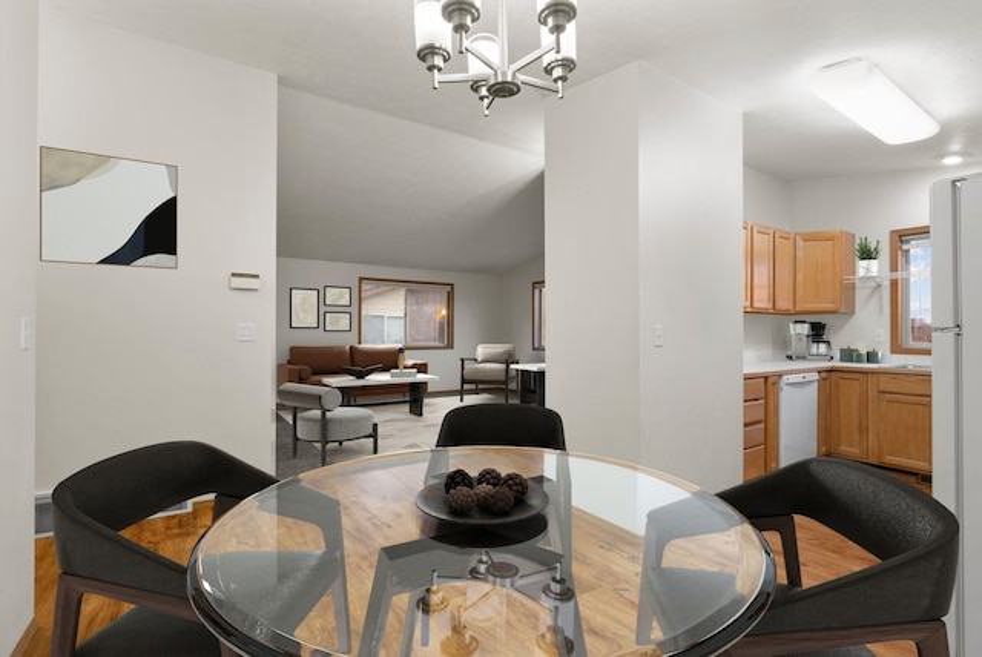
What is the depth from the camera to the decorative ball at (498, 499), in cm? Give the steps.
Opposite edges: (481, 503), (515, 504)
Physical span across the view ≈ 7.4 cm
Apparent span = √((515 - 481)² + (504 - 503)²) = 34 px
Focal length ≈ 540 px
Depth = focal length · physical span / apparent span = 540 · 7.4 / 34 = 117.5 cm
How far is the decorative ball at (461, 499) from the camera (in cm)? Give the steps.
Opposite edges: (445, 501), (477, 501)
Physical span across the view ≈ 7.0 cm
Apparent span = 477 - 445 = 32 px
Depth = focal length · physical span / apparent span = 540 · 7.0 / 32 = 118.1 cm
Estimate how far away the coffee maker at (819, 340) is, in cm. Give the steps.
Opposite edges: (821, 321), (820, 359)
Physical span across the view ≈ 35.4 cm
Apparent span = √((821 - 820)² + (359 - 321)²) = 38 px
Depth = focal length · physical span / apparent span = 540 · 35.4 / 38 = 503.1 cm
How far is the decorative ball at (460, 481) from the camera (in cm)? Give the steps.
Opposite edges: (444, 482), (474, 482)
Physical span across the view ≈ 7.3 cm
Apparent span = 474 - 444 = 30 px
Depth = focal length · physical span / apparent span = 540 · 7.3 / 30 = 131.4 cm
